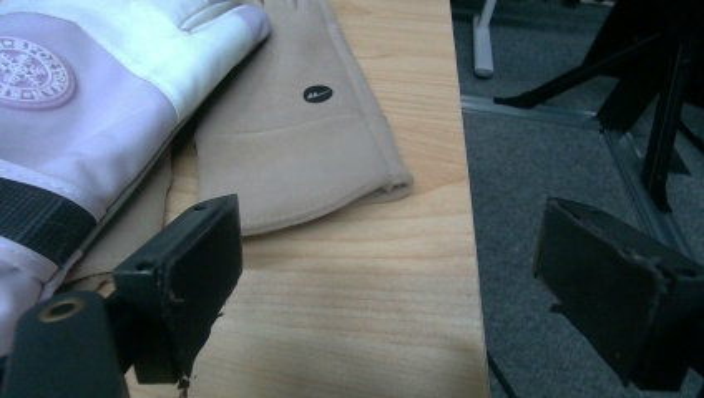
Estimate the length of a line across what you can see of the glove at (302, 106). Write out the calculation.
Real size ~ 9.0 cm
Edges: (197, 134), (369, 90)
Size in the image = sqrt((369 - 197)**2 + (134 - 90)**2) = 178 px
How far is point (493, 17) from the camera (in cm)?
169.0
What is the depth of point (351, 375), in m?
0.106
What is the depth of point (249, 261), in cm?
12.8
